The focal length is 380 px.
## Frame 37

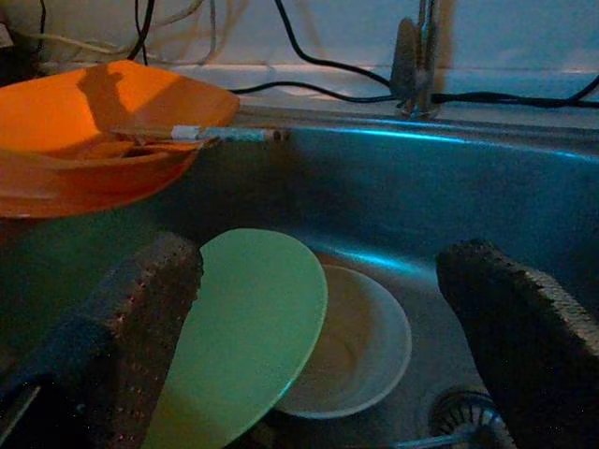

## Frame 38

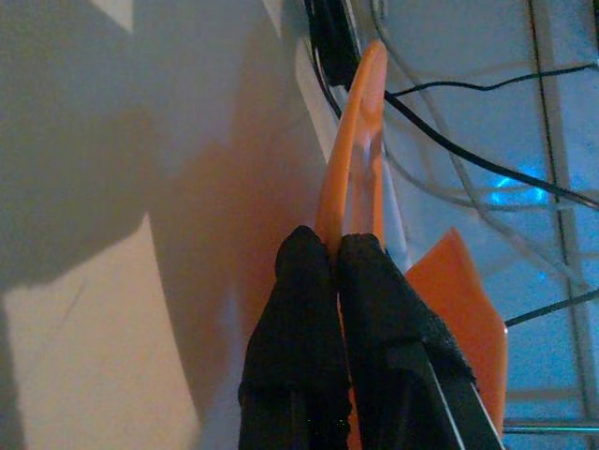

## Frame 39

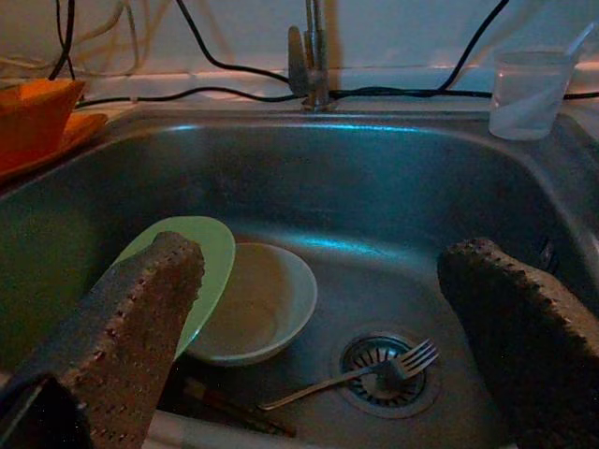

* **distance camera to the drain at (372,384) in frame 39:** 349 millimeters
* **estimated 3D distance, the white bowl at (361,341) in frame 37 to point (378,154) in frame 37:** 186 millimeters
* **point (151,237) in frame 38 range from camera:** 91 millimeters
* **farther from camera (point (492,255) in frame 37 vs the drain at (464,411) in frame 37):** The drain at (464,411) in frame 37
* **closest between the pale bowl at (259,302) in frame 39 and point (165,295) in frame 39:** Point (165,295) in frame 39
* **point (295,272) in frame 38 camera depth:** 77 millimeters
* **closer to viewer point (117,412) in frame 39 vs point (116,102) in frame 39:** Point (117,412) in frame 39
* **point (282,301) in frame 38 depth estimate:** 70 millimeters
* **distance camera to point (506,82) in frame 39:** 334 millimeters
